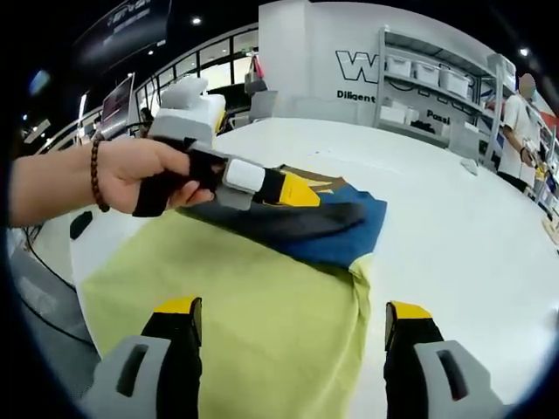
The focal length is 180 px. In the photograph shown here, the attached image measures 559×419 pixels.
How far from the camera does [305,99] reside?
97.3 centimetres

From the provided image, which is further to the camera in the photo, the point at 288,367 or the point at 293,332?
the point at 293,332

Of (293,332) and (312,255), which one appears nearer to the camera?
(293,332)

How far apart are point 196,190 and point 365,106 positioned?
8.683ft

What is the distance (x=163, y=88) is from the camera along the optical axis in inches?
126.27

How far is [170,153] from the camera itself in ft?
0.403

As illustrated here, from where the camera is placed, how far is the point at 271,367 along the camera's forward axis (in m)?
0.107

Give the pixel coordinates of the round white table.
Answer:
[454, 218]

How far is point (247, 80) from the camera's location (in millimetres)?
2001

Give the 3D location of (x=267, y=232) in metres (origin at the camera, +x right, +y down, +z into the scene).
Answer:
(-0.027, 0.017, 0.223)

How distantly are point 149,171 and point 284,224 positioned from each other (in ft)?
0.542

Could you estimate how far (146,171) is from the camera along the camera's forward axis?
115 mm

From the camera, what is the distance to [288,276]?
0.586 feet

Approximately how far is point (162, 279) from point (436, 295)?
12.16 inches

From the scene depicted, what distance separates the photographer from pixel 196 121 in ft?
0.407

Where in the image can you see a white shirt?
[520,131]

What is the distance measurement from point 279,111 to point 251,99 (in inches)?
17.57

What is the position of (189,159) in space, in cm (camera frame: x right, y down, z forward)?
(-8.5, -5.0, 13.3)

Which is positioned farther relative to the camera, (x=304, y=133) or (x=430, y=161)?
(x=304, y=133)

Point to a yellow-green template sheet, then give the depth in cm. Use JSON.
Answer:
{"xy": [262, 340], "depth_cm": 12.7}
